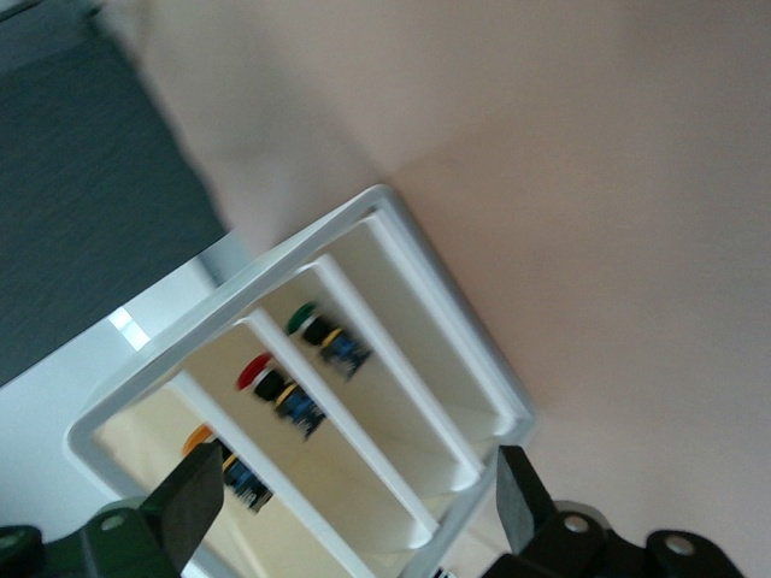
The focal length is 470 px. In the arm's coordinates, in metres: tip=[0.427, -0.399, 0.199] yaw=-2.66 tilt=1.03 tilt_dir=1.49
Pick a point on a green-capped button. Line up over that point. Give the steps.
Green-capped button: at (304, 318)
Where the gripper would land: (609, 184)
Offset right in the picture ≈ -0.185 m
Offset up in the picture ≈ -0.187 m
Picture right, in the arm's axes = (cos(yaw), sin(yaw)) = (cos(-2.66), sin(-2.66)) = (-0.886, -0.463)
Picture up, in the arm's axes = (-sin(yaw), cos(yaw)) = (0.463, -0.886)
Move = offset right × picture right + offset up × picture up = -0.185 × (-0.886, -0.463) + (-0.187) × (0.463, -0.886) = (0.077, 0.251) m
Goal = tip + move = (0.427, -0.399) + (0.077, 0.251) = (0.504, -0.148) m
Distance to move = √(0.077² + 0.251²) = 0.263 m
Lined up to begin with (within 0.02 m)? 0.263 ≥ 0.02, so no
